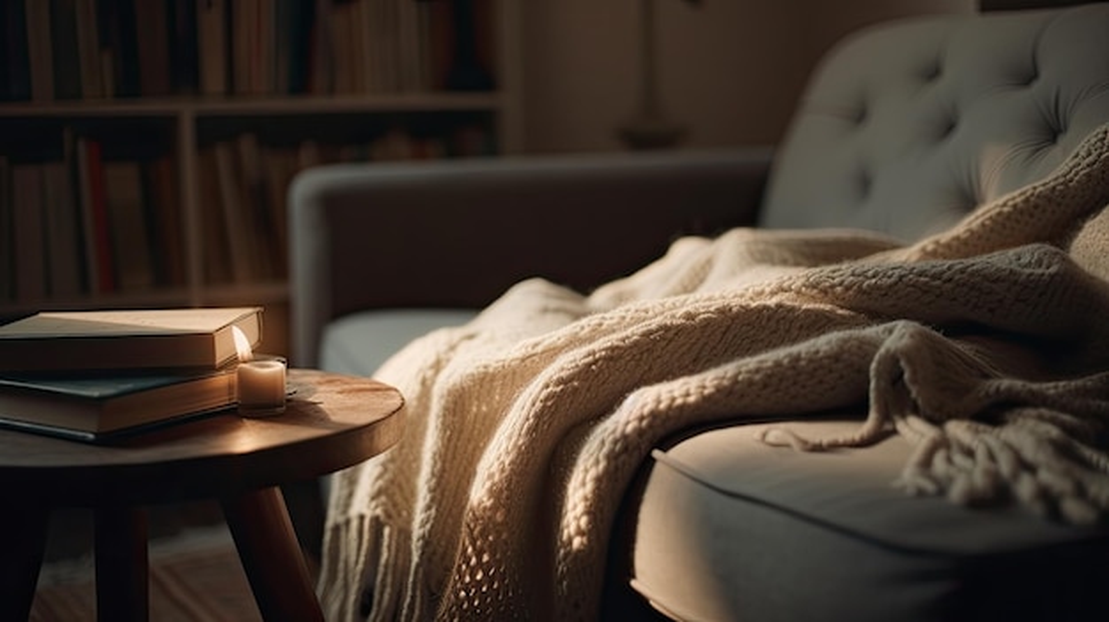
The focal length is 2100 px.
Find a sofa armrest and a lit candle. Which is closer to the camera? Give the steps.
Sofa armrest: at (498, 225), depth ≈ 270.6 cm
Lit candle: at (259, 381), depth ≈ 186.2 cm
Comparison: 186.2 < 270.6
Answer: lit candle
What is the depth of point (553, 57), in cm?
349.3
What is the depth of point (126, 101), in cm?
301.5
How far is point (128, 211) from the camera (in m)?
3.050
